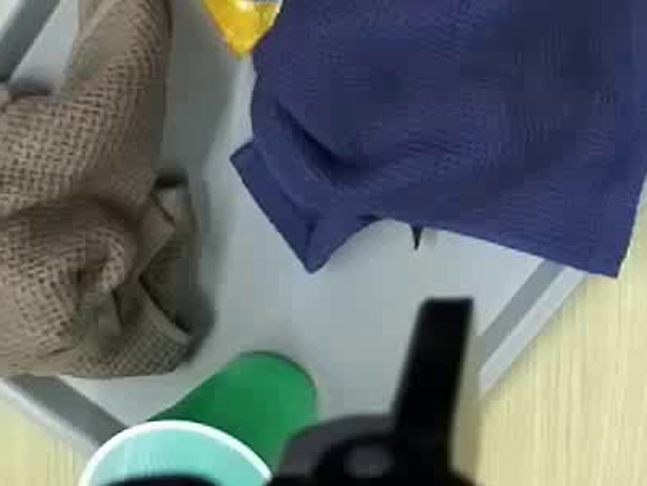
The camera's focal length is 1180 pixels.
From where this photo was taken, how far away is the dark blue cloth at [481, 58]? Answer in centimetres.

49.4 centimetres

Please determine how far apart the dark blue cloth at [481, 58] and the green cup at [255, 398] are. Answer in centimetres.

20.0 centimetres

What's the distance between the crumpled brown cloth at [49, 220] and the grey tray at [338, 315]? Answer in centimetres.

14.8 centimetres

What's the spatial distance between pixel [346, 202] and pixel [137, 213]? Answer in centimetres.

11.0 centimetres

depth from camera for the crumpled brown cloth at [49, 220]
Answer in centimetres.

57.2 centimetres

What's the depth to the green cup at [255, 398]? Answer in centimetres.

58.2 centimetres

